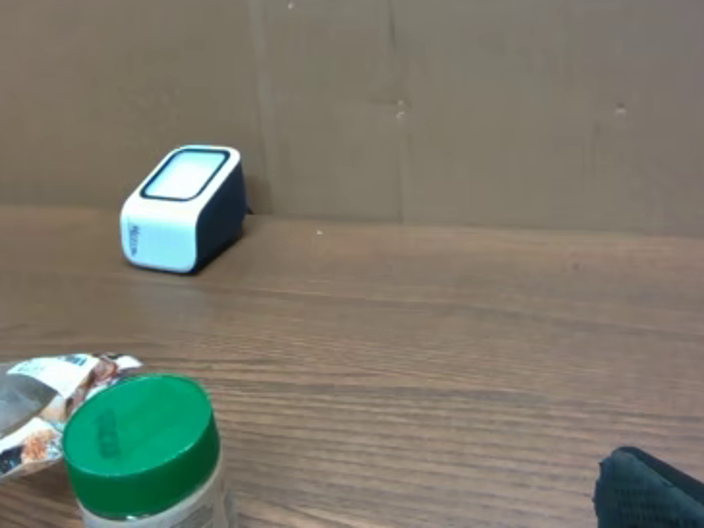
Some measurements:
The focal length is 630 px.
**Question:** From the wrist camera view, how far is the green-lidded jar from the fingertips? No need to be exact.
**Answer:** 19 centimeters.

